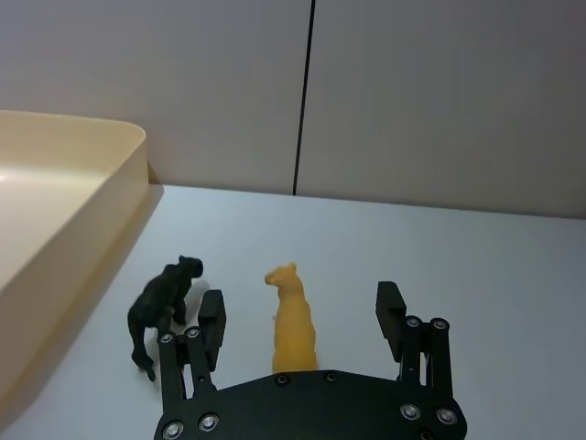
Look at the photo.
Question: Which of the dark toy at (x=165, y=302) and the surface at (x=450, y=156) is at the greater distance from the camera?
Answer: The surface at (x=450, y=156), by depth.

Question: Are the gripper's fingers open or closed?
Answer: Open

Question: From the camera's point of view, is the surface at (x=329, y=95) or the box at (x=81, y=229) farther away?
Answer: Farther: the surface at (x=329, y=95)

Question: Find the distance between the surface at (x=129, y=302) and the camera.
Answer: Approximately 12.4 inches.

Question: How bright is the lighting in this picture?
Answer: Somewhat dim, with soft shadows

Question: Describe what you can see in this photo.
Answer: A black gripper with two open fingers reaches over a white surface, where a yellow-orange animal figure and a black animal figure are placed. Part of a cream-coloured container is on the left. Behind the surface is a plain, pale wall with a dark line running up it.

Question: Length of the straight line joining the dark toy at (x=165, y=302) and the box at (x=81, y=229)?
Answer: That's roughly 3.9 inches.

